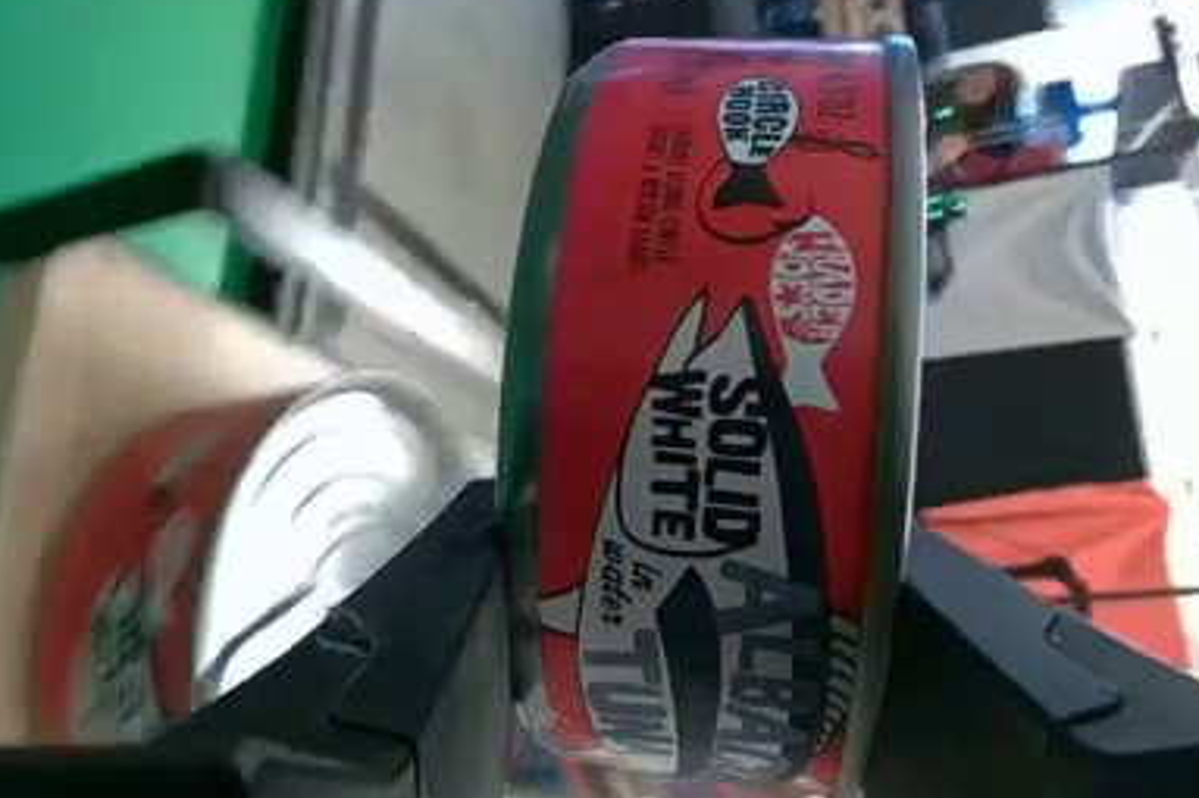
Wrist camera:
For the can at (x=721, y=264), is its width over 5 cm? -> Nope
